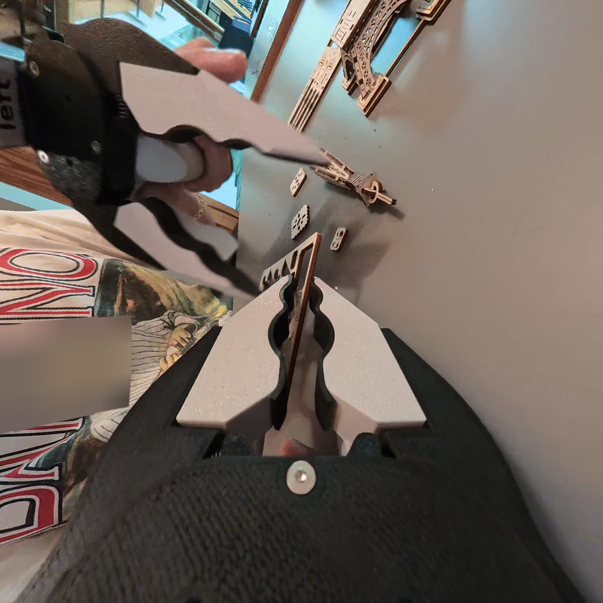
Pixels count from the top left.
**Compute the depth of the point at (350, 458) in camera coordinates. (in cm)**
approx. 5.3 centimeters

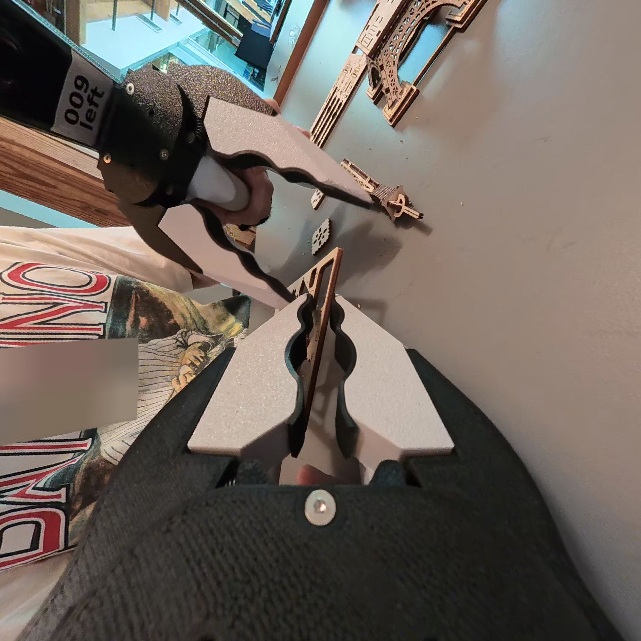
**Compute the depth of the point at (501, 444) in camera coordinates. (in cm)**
approx. 6.4 centimeters

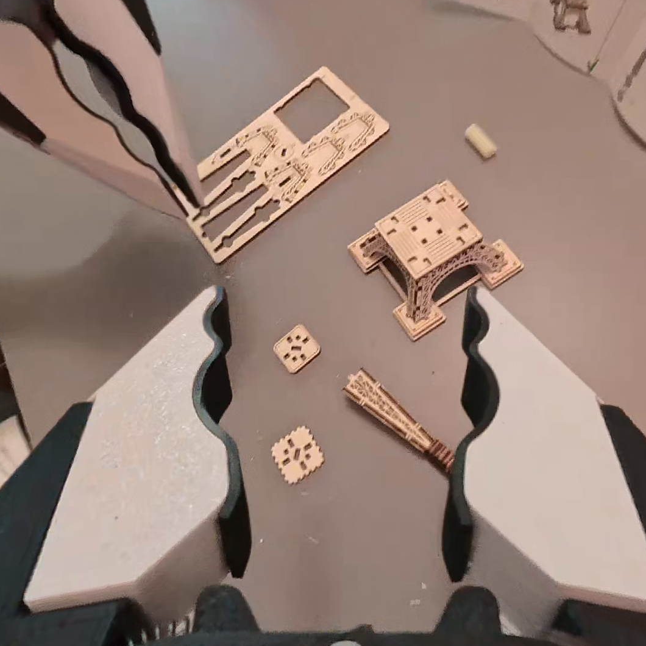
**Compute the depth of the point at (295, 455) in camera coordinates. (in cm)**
approx. 30.7 centimeters

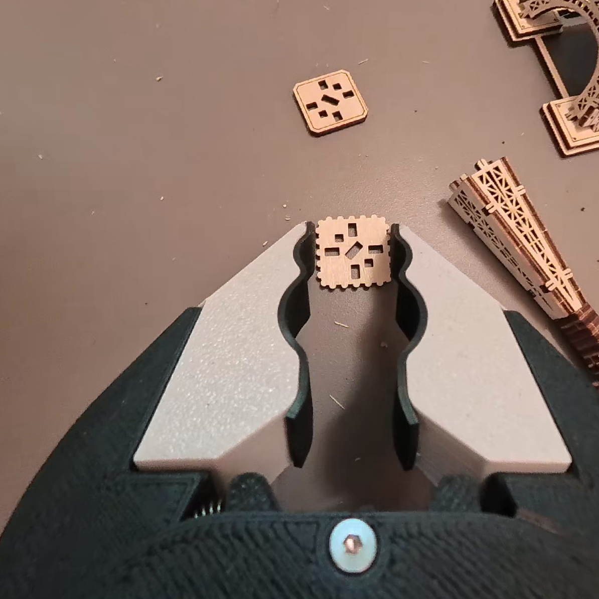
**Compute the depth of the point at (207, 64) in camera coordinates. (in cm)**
approx. 17.3 centimeters

